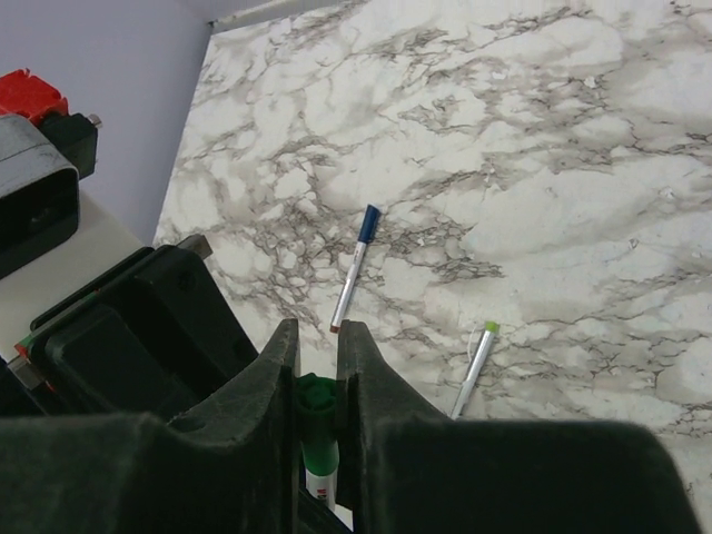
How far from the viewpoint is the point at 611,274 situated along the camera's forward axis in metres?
0.383

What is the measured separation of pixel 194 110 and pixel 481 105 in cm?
47.9

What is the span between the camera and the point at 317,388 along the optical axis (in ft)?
0.372

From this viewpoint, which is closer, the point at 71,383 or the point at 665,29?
the point at 71,383

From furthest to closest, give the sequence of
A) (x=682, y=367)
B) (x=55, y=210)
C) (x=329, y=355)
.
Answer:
(x=682, y=367)
(x=55, y=210)
(x=329, y=355)

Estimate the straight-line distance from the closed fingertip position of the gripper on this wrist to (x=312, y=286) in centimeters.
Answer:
40.0

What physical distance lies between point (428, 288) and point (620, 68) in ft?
0.826

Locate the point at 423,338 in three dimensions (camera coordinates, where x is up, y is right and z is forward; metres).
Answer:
(-0.068, 0.064, 0.459)

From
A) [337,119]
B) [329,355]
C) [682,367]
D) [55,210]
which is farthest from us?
[337,119]

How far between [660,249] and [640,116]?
114 mm

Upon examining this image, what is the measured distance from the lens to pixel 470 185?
46.7cm

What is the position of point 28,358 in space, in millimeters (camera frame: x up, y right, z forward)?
(-28, -99, 142)

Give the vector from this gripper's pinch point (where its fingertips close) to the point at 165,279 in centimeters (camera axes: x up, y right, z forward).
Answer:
(1.5, -5.5, 1.2)

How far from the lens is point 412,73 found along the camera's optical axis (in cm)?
53.5

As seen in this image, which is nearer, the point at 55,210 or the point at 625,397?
the point at 55,210

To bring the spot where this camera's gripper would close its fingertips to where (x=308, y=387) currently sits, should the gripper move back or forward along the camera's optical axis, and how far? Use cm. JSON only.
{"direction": "back", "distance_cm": 5.2}

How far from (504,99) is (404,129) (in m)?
0.108

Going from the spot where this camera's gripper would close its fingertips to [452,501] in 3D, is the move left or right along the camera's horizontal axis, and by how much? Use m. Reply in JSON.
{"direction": "right", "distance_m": 0.016}

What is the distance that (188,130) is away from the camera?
0.753 metres

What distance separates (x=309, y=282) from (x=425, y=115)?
221mm

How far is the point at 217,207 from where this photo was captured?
67.2cm

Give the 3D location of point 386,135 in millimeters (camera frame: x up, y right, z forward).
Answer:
(146, 34, 536)

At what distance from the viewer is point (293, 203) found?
593 mm

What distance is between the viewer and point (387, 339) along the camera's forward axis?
1.574 feet

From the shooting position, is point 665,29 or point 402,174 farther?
point 402,174

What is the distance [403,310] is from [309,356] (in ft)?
1.225

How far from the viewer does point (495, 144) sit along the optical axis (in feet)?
1.514
